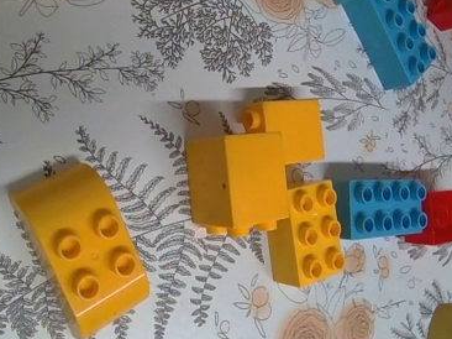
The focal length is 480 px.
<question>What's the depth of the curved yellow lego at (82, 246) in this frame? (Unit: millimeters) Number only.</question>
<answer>172</answer>
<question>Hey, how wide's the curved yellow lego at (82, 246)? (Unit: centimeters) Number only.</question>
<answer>3.1</answer>
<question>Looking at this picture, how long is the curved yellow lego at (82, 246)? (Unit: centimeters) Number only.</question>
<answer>6.0</answer>
